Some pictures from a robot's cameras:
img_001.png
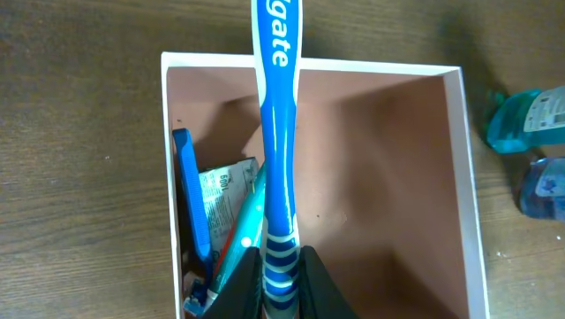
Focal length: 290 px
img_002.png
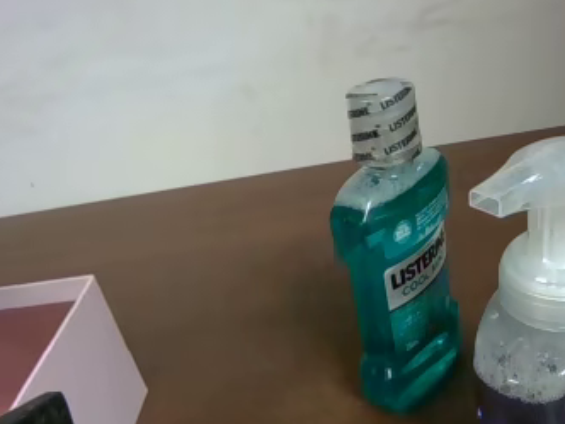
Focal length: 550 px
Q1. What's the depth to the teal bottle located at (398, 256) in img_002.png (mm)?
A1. 257 millimetres

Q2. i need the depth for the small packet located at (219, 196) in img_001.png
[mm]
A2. 198 millimetres

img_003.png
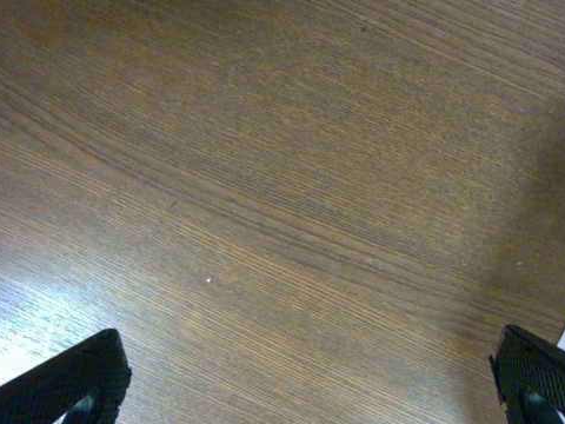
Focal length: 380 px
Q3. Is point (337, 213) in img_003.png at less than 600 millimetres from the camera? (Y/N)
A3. Y

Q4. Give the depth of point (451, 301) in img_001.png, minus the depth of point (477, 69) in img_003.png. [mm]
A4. -41 millimetres

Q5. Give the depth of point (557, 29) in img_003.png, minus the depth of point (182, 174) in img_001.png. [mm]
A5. 57 millimetres

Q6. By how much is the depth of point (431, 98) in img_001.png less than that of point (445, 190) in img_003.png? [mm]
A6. 36 millimetres

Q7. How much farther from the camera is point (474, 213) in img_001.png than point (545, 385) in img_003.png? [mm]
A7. 123 millimetres

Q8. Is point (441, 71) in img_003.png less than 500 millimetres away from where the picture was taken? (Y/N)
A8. Y

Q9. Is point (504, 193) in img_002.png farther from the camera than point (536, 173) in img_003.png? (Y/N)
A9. N

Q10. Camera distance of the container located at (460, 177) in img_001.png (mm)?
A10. 201 millimetres

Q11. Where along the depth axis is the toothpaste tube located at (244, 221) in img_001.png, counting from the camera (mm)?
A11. 184 millimetres

